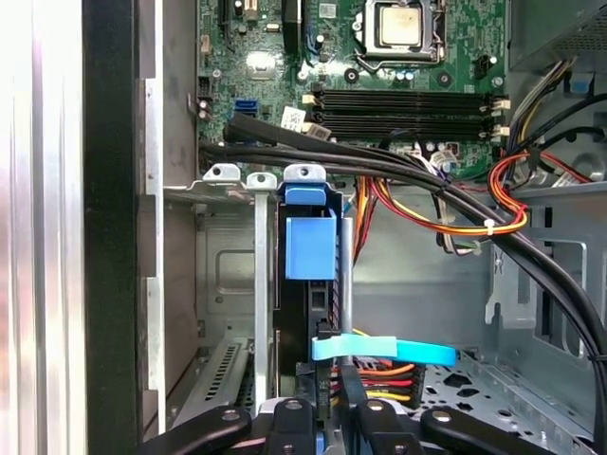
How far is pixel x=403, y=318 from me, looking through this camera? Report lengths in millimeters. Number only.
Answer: 319
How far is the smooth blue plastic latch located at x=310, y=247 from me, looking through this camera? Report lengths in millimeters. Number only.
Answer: 156
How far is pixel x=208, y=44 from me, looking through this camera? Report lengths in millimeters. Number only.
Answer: 289
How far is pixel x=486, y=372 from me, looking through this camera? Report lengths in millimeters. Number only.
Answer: 273
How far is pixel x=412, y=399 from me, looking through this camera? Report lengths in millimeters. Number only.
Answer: 169
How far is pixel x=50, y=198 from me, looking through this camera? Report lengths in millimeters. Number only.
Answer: 303
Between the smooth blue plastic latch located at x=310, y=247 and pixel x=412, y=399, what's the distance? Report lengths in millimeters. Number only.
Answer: 85
